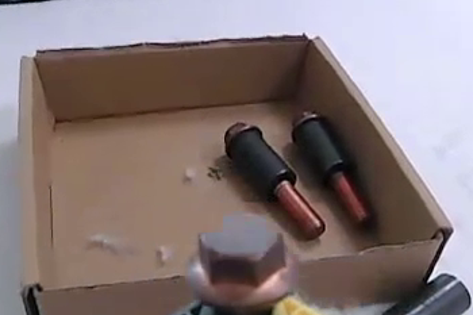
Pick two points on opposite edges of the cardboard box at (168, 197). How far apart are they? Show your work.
Actual span ~ 16.1 cm
Endpoints: (21, 207), (422, 181)
Span in pixels = sqrt((422 - 21)**2 + (207 - 181)**2) = 402 px
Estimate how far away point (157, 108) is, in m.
0.337
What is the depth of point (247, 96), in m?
0.347
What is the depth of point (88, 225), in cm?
27.6
